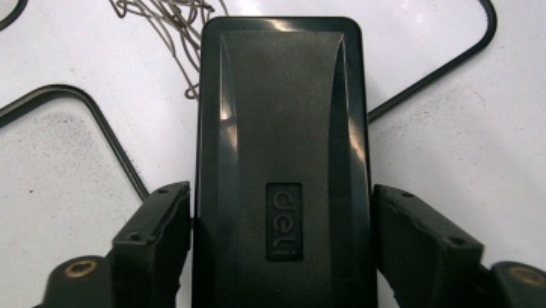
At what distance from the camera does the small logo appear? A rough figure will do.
Approx. 3 inches.
